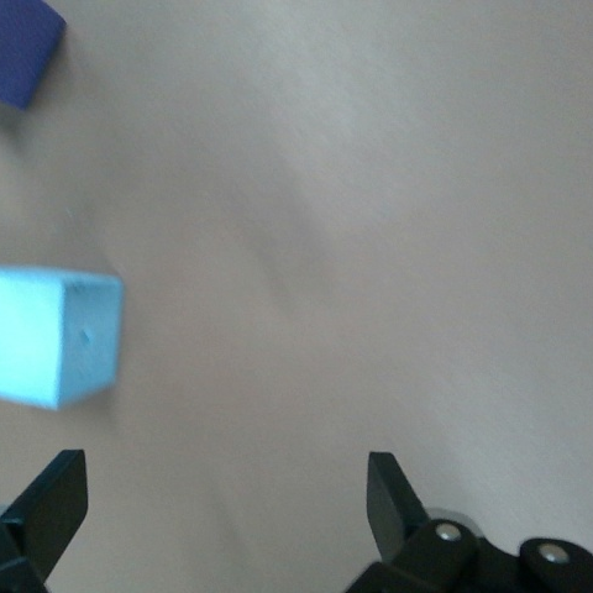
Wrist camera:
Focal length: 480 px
With a tolerance of 5 cm, is the gripper pointed at the blue block located at (37, 328)? Return a boolean. Answer: False
remaining end effector advance to the blue block located at (37, 328)? Roughly is fine. Reply in plain English. Answer: Around 7 cm to go.
